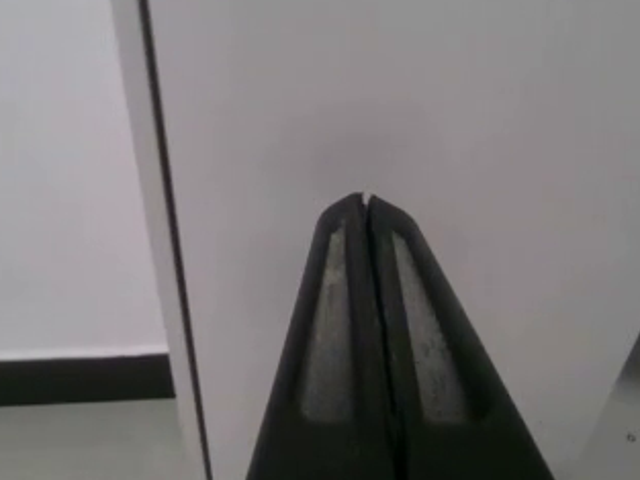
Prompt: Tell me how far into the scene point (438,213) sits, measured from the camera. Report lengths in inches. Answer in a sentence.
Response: Relative to the camera, point (438,213) sits at a depth of 10.6 inches.

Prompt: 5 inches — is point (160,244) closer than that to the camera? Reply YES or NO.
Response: NO

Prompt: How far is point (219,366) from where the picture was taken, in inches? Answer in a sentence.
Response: Point (219,366) is at a depth of 11.6 inches.

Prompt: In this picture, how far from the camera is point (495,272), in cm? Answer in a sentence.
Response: Seen from the camera, point (495,272) lies at a depth of 29.7 centimeters.

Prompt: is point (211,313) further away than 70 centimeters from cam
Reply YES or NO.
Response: NO

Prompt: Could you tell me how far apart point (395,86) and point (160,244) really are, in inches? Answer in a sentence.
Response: Point (395,86) and point (160,244) sit about 4.2 inches from each other.

